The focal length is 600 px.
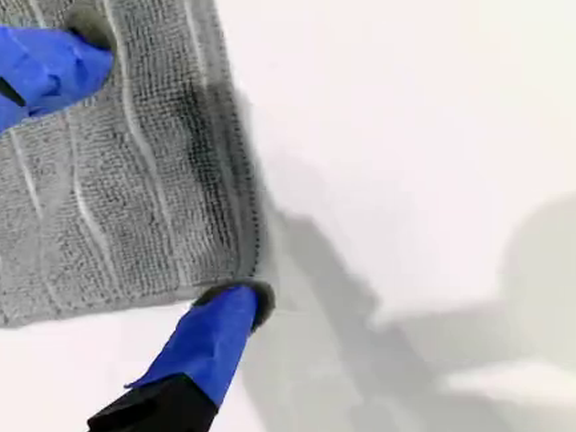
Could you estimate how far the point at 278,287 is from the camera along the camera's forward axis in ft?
0.495

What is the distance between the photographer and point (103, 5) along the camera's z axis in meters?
0.145

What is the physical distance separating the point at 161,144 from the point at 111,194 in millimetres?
21

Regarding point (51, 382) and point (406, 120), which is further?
point (51, 382)

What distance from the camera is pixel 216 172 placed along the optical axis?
0.490 feet

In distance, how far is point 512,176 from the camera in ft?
0.410

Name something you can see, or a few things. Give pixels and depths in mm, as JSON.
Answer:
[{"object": "towel", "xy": [89, 194], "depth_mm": 162}]

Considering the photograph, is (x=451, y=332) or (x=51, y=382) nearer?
(x=451, y=332)

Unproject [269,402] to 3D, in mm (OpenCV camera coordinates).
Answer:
(-5, 50, 160)

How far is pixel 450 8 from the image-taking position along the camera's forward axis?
12.2 cm

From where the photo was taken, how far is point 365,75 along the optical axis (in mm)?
131

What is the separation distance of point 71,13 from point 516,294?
123mm

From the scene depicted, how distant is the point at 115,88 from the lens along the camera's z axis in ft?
0.495

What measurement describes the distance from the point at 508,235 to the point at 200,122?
0.249 ft

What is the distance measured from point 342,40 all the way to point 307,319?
6.7 cm

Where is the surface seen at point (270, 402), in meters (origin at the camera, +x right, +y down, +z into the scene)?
(-0.005, 0.050, 0.160)

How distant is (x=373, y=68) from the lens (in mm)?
130
